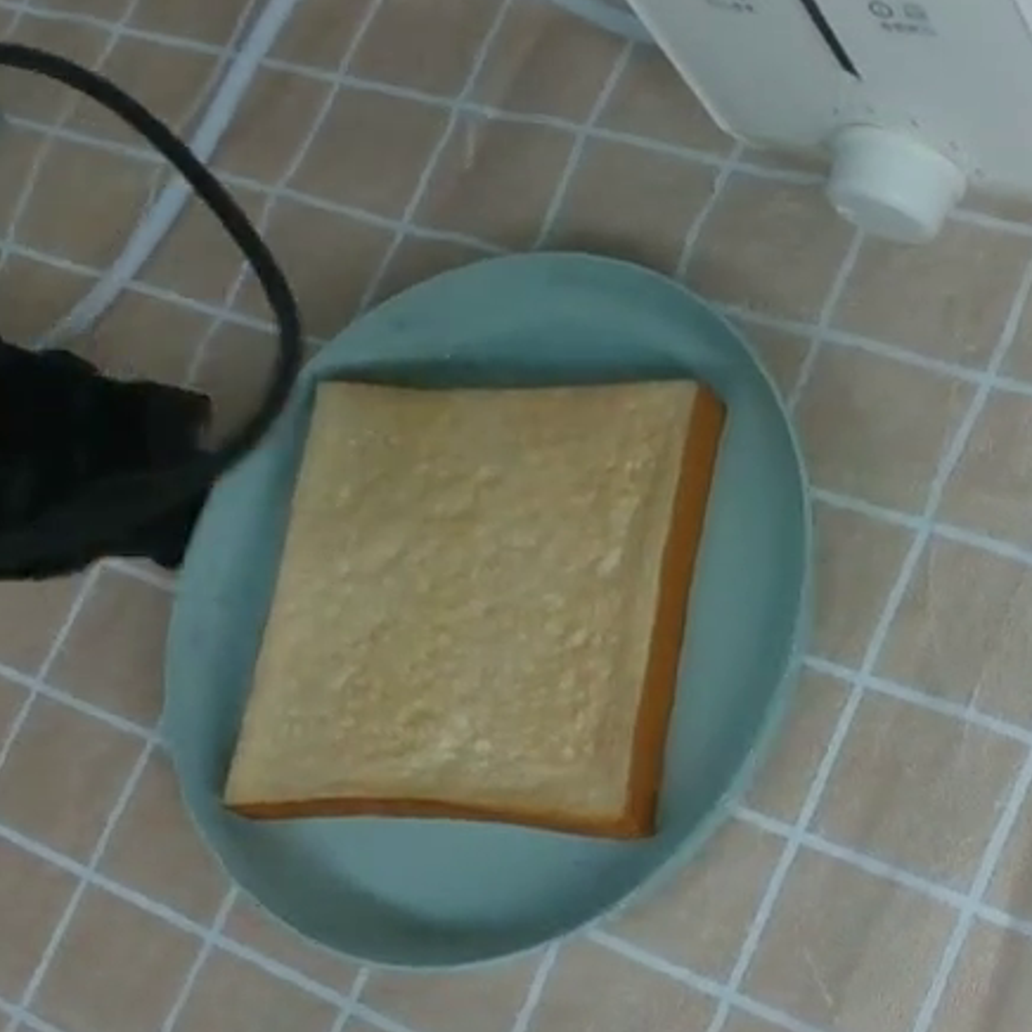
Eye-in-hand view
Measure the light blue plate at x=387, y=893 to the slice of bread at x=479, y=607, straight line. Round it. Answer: approx 3 inches
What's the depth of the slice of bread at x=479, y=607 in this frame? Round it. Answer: That's 21 inches.
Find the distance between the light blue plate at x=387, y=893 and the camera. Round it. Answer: About 21 inches from the camera.
